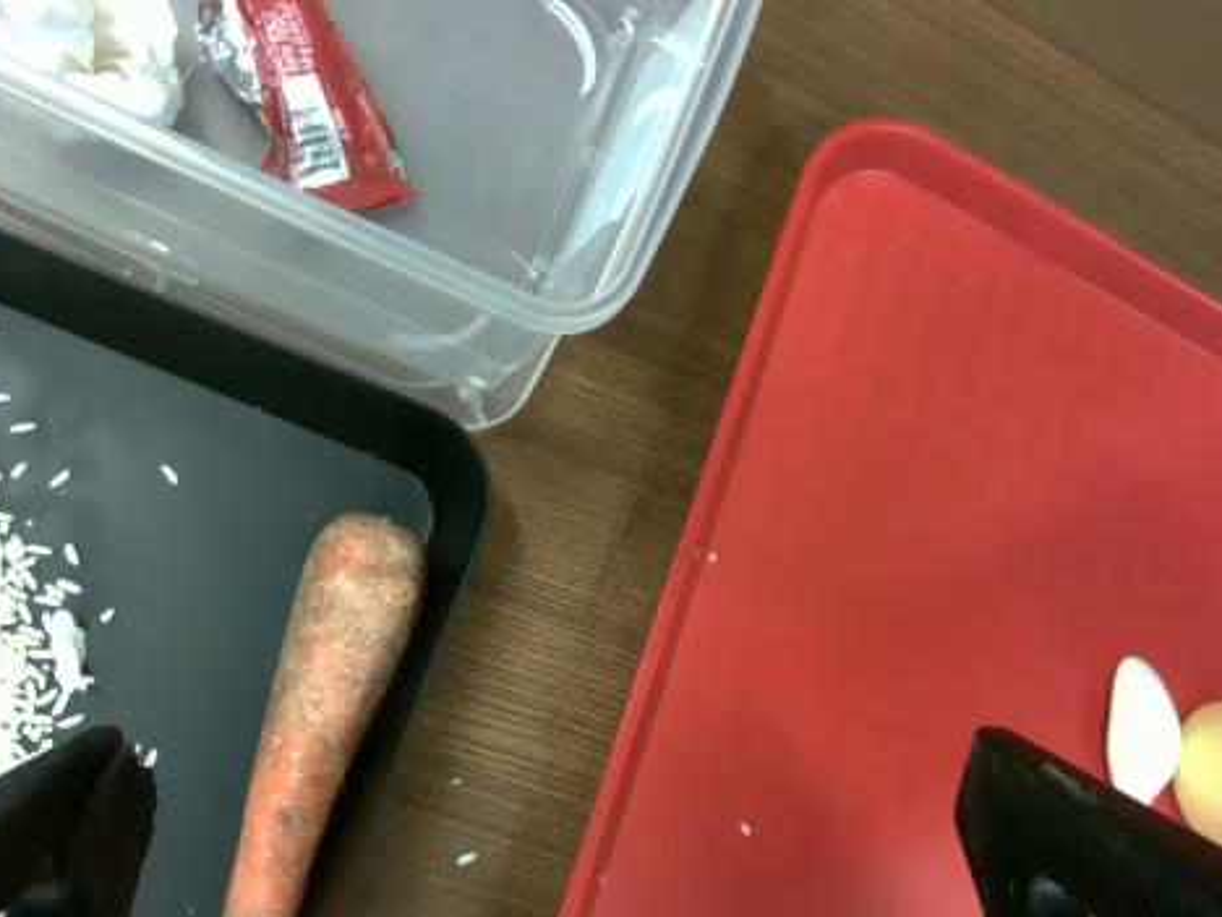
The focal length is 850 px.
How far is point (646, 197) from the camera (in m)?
0.20
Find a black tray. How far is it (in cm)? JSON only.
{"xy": [244, 445], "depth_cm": 26.1}
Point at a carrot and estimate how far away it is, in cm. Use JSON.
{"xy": [322, 691], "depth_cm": 22.6}
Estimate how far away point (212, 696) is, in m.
0.24
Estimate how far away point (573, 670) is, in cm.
27.5
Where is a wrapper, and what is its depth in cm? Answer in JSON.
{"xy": [306, 92], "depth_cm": 26.9}
